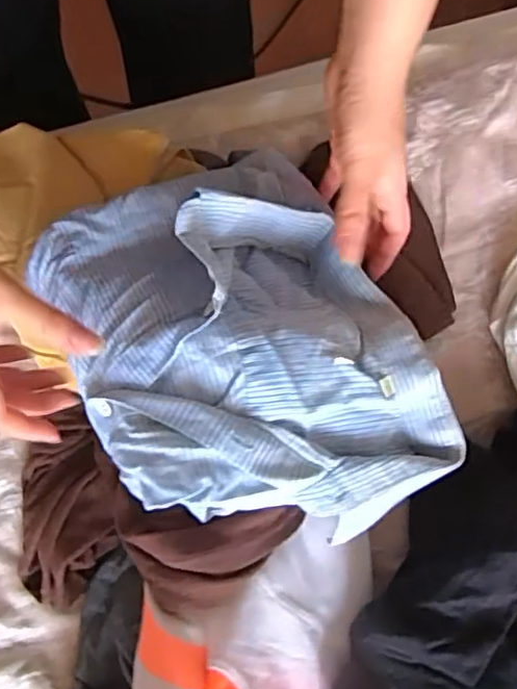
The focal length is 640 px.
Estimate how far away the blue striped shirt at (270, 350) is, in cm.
38.1
